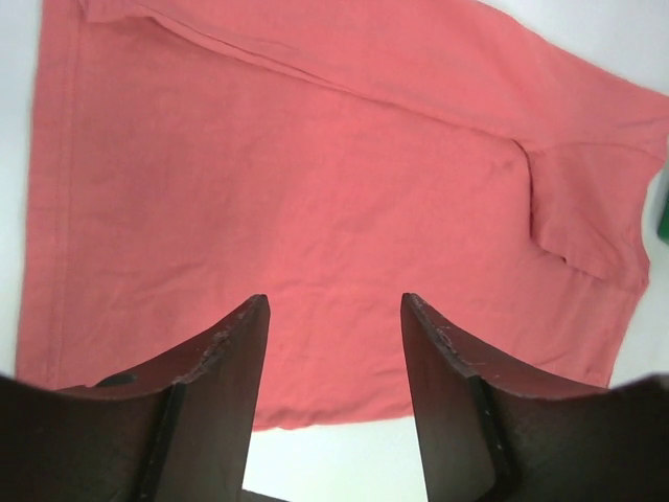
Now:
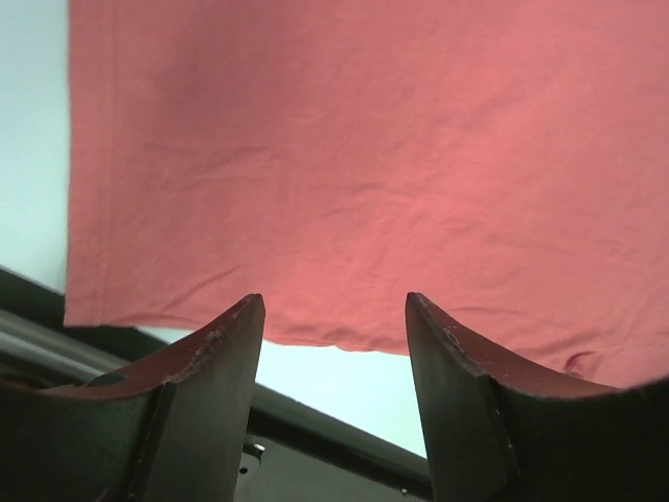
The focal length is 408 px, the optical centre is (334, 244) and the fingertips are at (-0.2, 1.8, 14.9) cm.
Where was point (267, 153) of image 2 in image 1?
[204, 267]
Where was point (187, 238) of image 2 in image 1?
[136, 350]
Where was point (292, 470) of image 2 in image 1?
out of view
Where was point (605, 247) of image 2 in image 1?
[475, 304]
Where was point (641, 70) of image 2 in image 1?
[467, 179]
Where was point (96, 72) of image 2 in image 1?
[53, 218]
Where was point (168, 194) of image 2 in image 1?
[118, 313]
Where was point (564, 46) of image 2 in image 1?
[415, 167]
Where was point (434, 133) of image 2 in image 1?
[335, 236]
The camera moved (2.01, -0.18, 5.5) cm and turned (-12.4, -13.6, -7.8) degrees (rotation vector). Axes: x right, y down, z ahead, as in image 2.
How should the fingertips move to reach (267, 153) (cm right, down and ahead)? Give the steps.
In image 1: (204, 267)
Lens distortion: small
With the camera's turn undone = (204, 267) rotated by (12.4, 13.6, 7.8) degrees = (308, 168)
Shift in x = 308 - 267 = 41 px
Pixels from centre = 308 - 334 = -26 px
Depth = (focal length · move right - pixels from centre · move ahead) / shift = (408 · 2.01 - (-26) · 5.5) / 41 = (820.08 - (-143)) / 41 = 963.08 / 41 = 23.5 cm
Right of the camera = (x - centre x) · depth / focal length = (267 - 334) · 23.5 / 408 = -3.9 cm
Down from the camera = (y - centre y) · depth / focal length = (153 - 244) · 23.5 / 408 = -5.2 cm
From the fingertips = (right, down, depth) - fingertips = (-3.9, -5.2, 23.5) - (-0.2, 1.8, 14.9) = (-3.7, -7.0, 8.6) cm
Between the fingers? no
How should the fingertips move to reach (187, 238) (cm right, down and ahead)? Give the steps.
In image 1: (136, 350)
Lens distortion: small
With the camera's turn undone = (136, 350) rotated by (12.4, 13.6, 7.8) degrees = (243, 236)
Shift in x = 243 - 187 = 56 px
Pixels from centre = 243 - 334 = -91 px
Depth = (focal length · move right - pixels from centre · move ahead) / shift = (408 · 2.01 - (-91) · 5.5) / 56 = (820.08 - (-500.5)) / 56 = 1320.58 / 56 = 23.6 cm
Right of the camera = (x - centre x) · depth / focal length = (187 - 334) · 23.6 / 408 = -8.5 cm
Down from the camera = (y - centre y) · depth / focal length = (238 - 244) · 23.6 / 408 = -0.3 cm
From the fingertips = (right, down, depth) - fingertips = (-8.5, -0.3, 23.6) - (-0.2, 1.8, 14.9) = (-8.3, -2.1, 8.7) cm
Between the fingers? no
